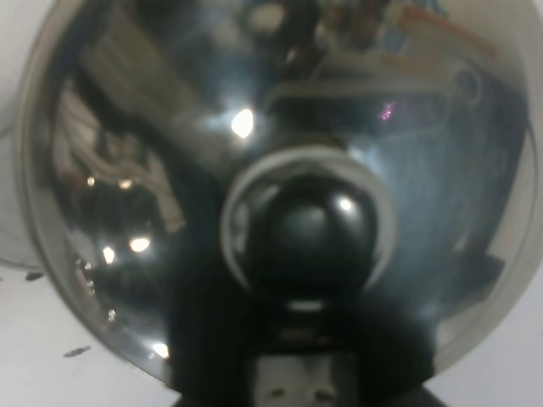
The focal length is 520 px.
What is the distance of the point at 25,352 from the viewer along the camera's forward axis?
0.959 ft

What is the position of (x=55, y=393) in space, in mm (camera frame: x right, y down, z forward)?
(-144, 125, 346)

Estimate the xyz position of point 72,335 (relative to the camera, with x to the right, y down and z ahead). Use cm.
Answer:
(-11.7, 7.6, 30.2)

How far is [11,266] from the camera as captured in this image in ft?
0.76

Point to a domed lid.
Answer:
(153, 127)

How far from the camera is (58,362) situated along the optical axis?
0.32m

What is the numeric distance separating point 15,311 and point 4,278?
3.2 cm

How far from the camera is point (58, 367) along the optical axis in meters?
0.32

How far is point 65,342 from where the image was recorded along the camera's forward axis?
12.01 inches

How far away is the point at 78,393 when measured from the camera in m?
0.36

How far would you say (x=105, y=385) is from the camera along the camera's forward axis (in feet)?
1.23

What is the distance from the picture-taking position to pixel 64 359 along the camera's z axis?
32.0 cm
